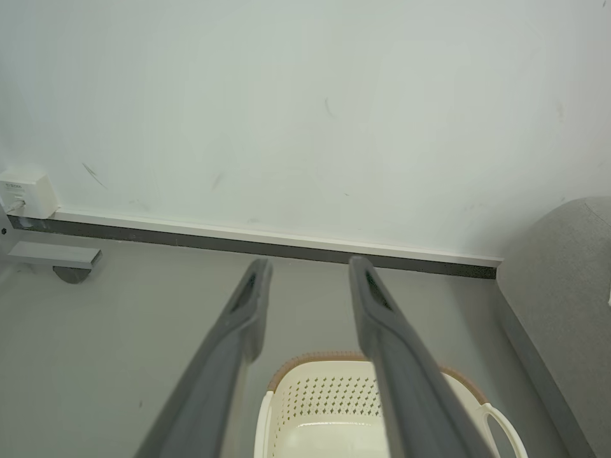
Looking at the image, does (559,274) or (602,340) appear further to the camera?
(559,274)

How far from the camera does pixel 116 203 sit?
70.3 centimetres

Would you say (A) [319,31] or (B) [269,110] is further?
(B) [269,110]

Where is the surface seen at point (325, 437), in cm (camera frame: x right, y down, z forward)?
(3.1, 32.8, 47.1)

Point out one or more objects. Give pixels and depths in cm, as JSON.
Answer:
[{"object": "basket", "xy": [328, 397], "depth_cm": 46.8}]

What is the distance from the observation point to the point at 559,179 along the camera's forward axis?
0.671 m

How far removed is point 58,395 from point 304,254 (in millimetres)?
544

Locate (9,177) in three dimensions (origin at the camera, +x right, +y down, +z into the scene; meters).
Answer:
(-0.618, -0.109, 0.624)

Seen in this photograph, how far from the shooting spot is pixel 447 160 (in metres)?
0.648

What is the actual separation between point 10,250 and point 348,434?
71.4cm

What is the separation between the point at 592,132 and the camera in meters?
0.610

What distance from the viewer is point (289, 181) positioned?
675mm

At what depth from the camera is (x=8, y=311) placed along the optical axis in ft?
1.844

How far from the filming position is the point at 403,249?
78.1cm

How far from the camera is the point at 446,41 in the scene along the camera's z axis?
523 millimetres

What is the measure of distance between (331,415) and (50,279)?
0.631m

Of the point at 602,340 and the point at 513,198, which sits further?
the point at 513,198

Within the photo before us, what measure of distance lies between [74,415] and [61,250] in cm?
31.8
